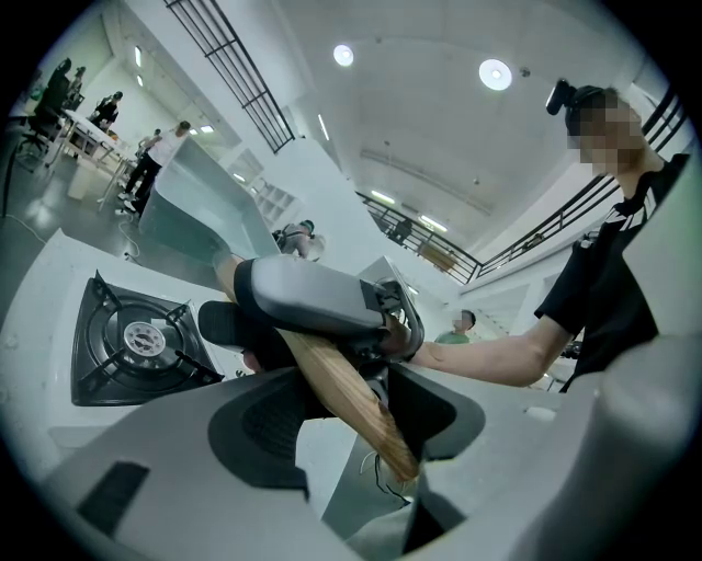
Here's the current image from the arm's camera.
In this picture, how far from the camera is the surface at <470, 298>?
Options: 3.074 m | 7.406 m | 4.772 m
3.074 m

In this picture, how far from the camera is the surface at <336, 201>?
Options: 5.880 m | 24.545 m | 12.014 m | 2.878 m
2.878 m

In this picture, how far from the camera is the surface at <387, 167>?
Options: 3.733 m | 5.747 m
5.747 m

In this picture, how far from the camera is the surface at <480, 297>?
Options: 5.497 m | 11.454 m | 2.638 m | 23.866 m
2.638 m

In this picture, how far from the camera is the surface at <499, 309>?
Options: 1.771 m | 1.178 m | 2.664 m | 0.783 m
2.664 m

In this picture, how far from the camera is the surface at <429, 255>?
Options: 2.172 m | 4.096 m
4.096 m

